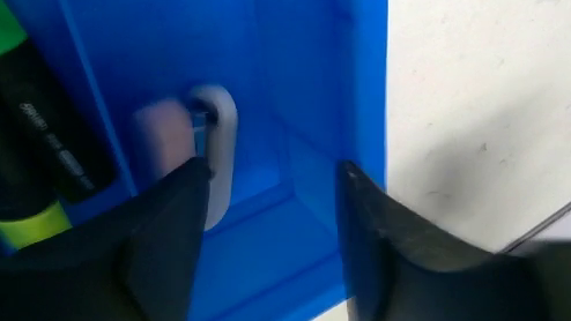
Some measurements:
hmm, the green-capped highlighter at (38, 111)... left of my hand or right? left
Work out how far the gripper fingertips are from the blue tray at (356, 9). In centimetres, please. 5.8
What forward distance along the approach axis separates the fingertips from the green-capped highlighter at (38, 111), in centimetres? 2.2
